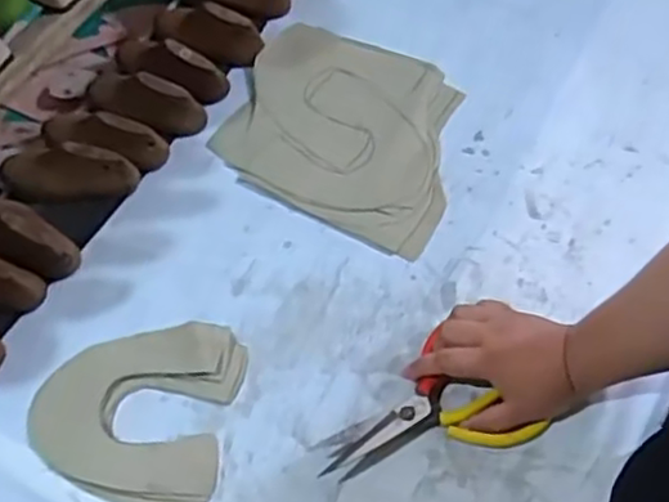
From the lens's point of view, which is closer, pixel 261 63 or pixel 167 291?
pixel 167 291

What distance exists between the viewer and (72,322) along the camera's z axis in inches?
30.12

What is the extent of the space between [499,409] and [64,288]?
0.429m

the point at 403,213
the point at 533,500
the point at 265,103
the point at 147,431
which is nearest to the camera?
the point at 533,500

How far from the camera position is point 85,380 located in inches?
28.76

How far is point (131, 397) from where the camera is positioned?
720 mm

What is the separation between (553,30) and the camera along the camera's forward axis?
0.887 metres

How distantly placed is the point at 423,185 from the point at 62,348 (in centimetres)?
36.9

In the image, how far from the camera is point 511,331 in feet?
2.117

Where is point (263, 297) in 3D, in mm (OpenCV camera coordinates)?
(-64, 45, 759)

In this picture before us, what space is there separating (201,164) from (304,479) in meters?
0.363

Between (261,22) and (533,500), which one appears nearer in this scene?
(533,500)

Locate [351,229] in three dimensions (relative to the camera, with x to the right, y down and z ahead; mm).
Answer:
(20, -20, 780)

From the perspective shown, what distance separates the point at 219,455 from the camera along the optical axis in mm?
682

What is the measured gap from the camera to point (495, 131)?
814mm

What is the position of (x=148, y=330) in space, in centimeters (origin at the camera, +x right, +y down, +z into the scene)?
(-16.5, 7.3, 74.7)

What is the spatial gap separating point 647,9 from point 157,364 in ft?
2.130

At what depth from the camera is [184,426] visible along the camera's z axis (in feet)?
2.299

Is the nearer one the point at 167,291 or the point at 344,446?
the point at 344,446

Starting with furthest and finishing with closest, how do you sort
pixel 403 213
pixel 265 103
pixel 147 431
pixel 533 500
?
1. pixel 265 103
2. pixel 403 213
3. pixel 147 431
4. pixel 533 500

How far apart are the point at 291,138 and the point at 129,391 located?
302mm

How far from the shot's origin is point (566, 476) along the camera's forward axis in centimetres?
62.0

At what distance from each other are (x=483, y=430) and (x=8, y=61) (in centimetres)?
56.1
